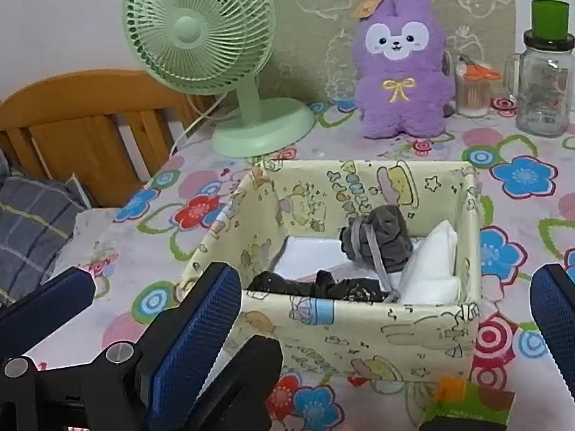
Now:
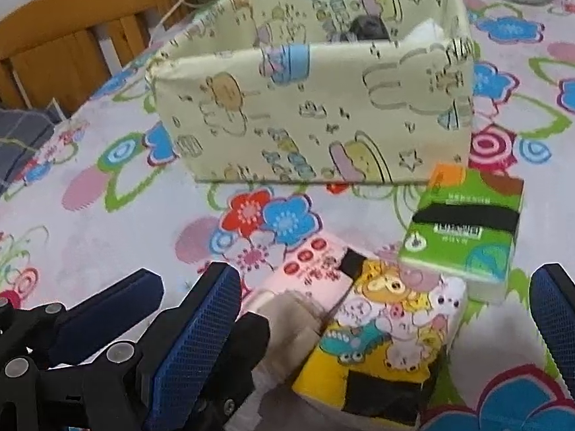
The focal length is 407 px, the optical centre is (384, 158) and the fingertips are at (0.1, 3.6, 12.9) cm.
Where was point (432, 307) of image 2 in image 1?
out of view
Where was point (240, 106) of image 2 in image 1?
[272, 331]
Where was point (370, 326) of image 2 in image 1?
out of view
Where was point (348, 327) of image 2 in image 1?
out of view
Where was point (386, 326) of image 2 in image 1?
out of view
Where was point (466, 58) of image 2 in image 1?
[472, 320]
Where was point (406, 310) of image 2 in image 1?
out of view
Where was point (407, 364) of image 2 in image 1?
out of view
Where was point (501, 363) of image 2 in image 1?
out of view
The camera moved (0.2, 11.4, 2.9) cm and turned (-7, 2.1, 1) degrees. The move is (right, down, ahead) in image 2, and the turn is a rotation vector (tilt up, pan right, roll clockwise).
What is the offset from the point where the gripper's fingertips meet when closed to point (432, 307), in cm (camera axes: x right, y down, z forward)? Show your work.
Match in image 1: out of view, so can't triangulate
Depth: about 16.4 cm
Right of the camera: about 2.0 cm
Down from the camera: about 6.3 cm
From the fingertips = (right, down, depth) - fingertips = (2.0, 6.3, 16.4) - (0.1, 3.6, 12.9) = (1.9, 2.7, 3.5) cm
Between the fingers? no
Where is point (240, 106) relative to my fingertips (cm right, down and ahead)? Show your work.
Match in image 1: (272, 331)
Lens distortion: too large to triangulate
Depth: about 22.2 cm
Right of the camera: about -8.3 cm
Down from the camera: about -3.0 cm
From the fingertips = (right, down, depth) - fingertips = (-8.3, -3.0, 22.2) - (0.1, 3.6, 12.9) = (-8.4, -6.6, 9.3) cm
Between the fingers? no
